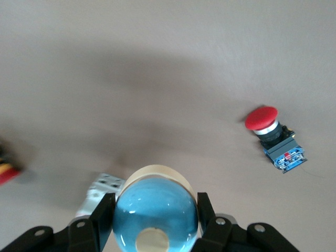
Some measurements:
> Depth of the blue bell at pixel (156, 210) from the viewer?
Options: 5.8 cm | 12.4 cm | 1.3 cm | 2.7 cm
12.4 cm
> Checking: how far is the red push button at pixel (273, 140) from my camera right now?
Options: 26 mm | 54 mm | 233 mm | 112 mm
233 mm
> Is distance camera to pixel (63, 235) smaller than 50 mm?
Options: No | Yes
No
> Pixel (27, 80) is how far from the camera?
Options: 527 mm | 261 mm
261 mm
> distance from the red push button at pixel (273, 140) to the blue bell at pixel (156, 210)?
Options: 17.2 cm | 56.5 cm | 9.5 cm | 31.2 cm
17.2 cm
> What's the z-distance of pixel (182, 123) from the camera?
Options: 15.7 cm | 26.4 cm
26.4 cm
